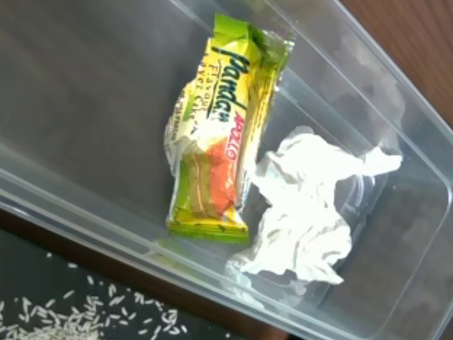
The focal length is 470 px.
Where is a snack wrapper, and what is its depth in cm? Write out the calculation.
Position in the image: (214, 130)
Opposite edges: (171, 119), (259, 138)
Span in the image = sqrt((259 - 171)**2 + (138 - 119)**2) = 90 px
Actual span ~ 5.1 cm
Depth = focal length * actual span / span in the image = 470 * 5.1 / 90 = 26.6 cm
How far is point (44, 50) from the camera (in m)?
0.239
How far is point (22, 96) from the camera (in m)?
0.240
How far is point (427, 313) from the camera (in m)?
0.302
